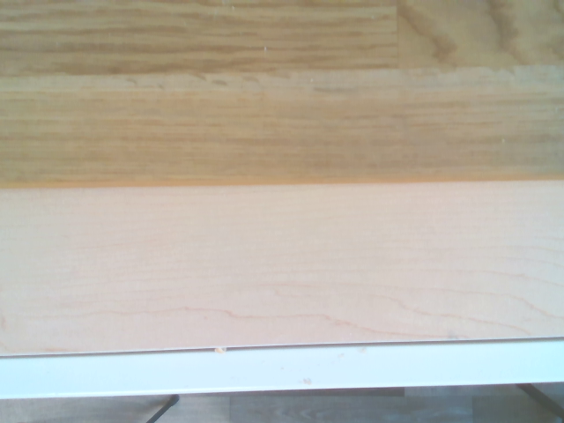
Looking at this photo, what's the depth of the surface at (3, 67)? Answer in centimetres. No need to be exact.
22 cm.
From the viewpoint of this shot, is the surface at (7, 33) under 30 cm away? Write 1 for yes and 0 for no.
1
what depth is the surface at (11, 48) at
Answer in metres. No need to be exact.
0.22 m.
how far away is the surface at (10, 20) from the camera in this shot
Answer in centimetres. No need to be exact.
22 cm.
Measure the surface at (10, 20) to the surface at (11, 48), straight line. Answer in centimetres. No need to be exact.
1 cm.
